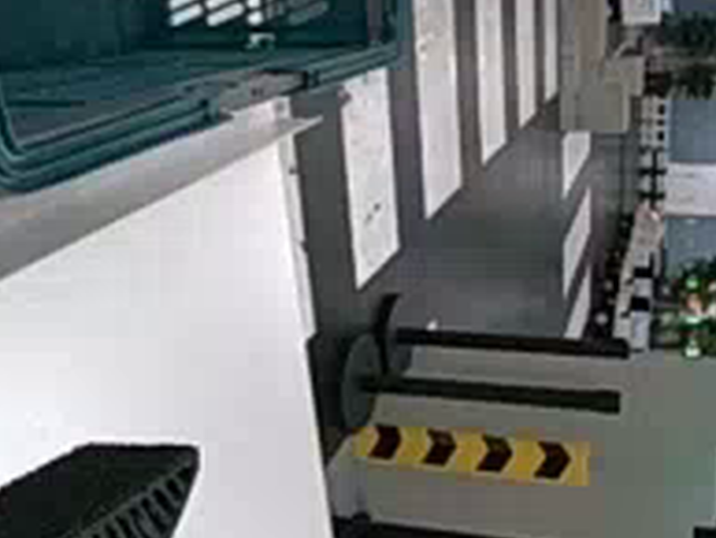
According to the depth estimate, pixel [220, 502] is 2.0 feet from the camera.
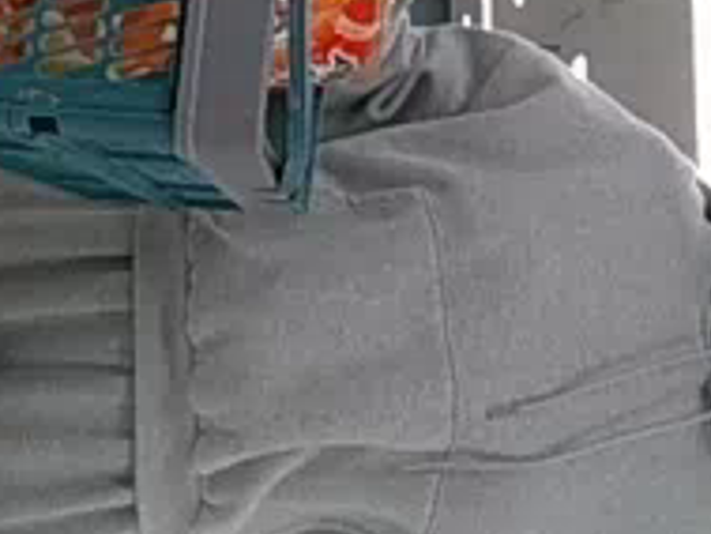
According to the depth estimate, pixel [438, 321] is 2.3 feet from the camera.
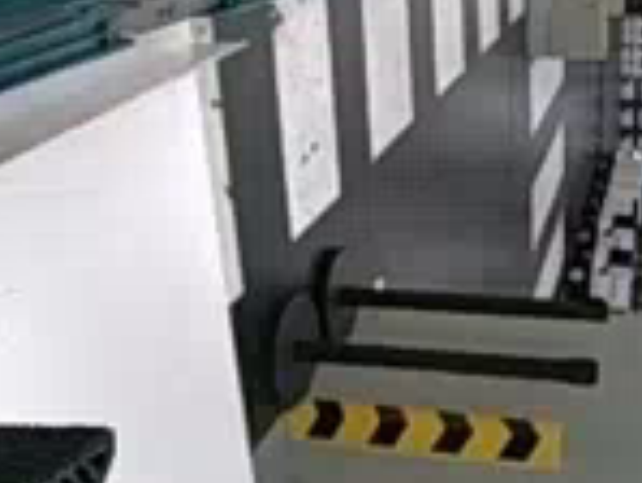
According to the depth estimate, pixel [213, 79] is 7.3 feet from the camera.
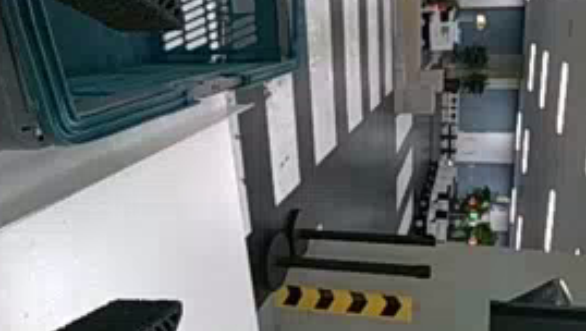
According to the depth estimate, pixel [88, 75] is 1.4 feet from the camera.
